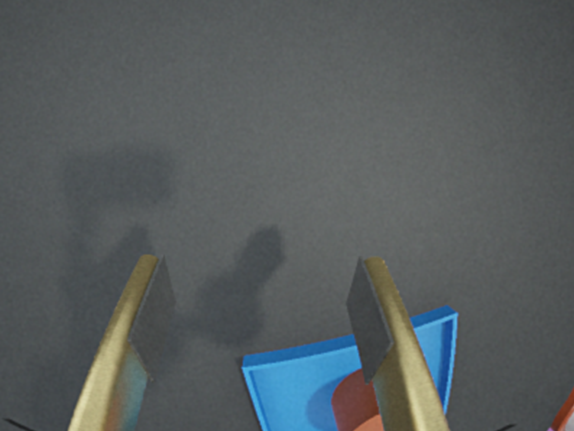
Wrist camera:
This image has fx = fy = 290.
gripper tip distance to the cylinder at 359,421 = 5 inches.
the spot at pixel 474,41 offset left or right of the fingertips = 6 inches right.
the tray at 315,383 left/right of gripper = Right.
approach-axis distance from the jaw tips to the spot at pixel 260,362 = 1 inch.
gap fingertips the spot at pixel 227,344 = 4 inches.
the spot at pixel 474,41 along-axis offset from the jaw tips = 5 inches.
